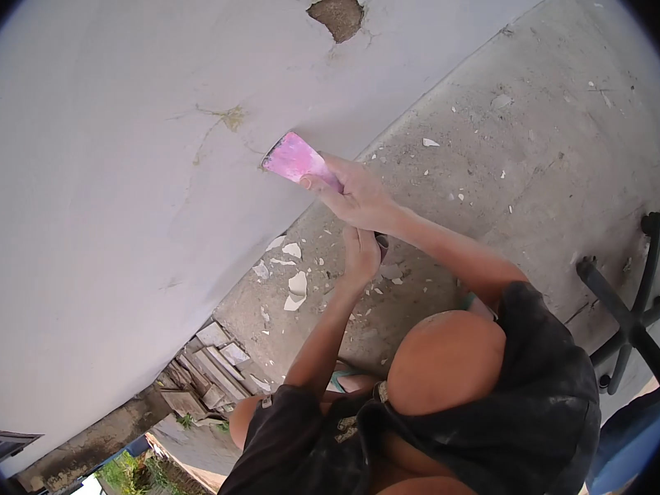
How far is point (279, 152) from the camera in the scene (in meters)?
0.24

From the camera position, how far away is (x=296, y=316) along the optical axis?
0.67m

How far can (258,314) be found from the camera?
0.71m

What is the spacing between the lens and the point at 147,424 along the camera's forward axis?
1088 mm

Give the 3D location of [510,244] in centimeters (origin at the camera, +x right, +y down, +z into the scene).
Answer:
(37.3, -0.7, 42.7)

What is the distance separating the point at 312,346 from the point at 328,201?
8.54 inches

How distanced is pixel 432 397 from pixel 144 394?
6.194 feet

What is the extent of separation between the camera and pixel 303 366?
13.94 inches

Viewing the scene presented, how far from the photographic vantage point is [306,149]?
0.822ft

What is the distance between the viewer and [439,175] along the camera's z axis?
0.45 metres

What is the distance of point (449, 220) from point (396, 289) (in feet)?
0.62

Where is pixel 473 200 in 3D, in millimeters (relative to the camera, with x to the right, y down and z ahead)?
(281, -92, 435)

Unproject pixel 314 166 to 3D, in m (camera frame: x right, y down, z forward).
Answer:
(-0.017, -0.090, 0.271)

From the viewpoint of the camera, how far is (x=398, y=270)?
532 millimetres

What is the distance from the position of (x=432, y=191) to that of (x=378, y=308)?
28.9cm

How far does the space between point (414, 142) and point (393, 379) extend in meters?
0.42

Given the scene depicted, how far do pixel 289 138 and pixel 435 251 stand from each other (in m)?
0.21

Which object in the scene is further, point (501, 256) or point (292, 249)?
point (292, 249)

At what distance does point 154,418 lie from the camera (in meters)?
1.14
